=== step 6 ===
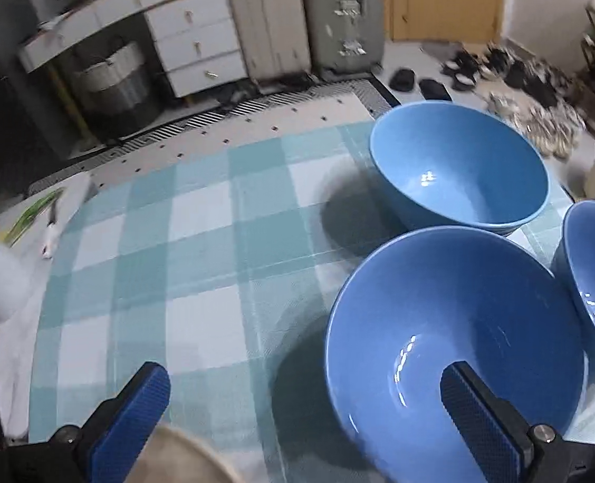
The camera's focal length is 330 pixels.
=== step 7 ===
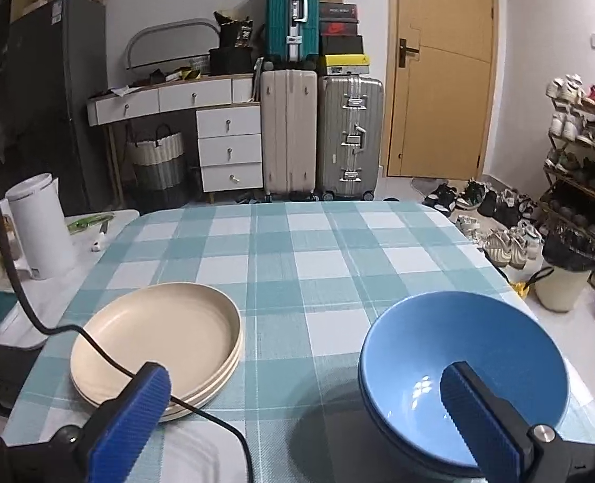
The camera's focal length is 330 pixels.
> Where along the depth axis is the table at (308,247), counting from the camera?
~54.1 centimeters
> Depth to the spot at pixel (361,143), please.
~173.9 centimeters
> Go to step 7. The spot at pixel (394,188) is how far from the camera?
~215.4 centimeters
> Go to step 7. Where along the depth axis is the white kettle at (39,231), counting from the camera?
~55.6 centimeters
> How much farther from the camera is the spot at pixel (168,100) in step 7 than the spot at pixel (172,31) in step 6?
43.8 centimeters
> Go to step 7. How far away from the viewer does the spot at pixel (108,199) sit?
~193.7 centimeters
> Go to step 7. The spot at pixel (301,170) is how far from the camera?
~181.5 centimeters
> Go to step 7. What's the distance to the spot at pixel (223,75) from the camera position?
~156.8 centimeters
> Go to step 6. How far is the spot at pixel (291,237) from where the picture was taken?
~32.3 centimeters
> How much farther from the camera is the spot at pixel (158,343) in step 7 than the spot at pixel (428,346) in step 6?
10.0 centimeters
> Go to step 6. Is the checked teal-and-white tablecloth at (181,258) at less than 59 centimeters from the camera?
Yes
